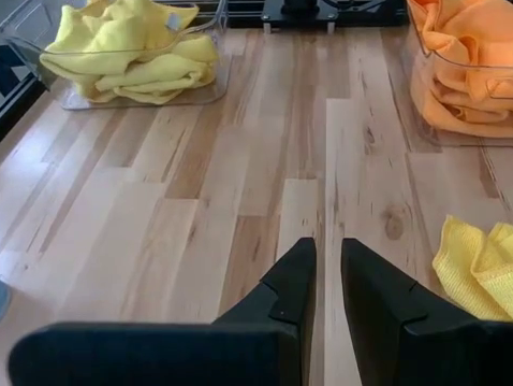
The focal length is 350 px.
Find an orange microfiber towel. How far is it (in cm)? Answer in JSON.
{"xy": [482, 99], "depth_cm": 35.9}
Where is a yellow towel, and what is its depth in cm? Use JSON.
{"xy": [150, 67], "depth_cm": 42.4}
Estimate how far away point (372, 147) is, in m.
0.406
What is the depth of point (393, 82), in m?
0.488
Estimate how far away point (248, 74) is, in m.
0.513
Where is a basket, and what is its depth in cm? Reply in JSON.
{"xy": [29, 29], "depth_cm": 43.7}
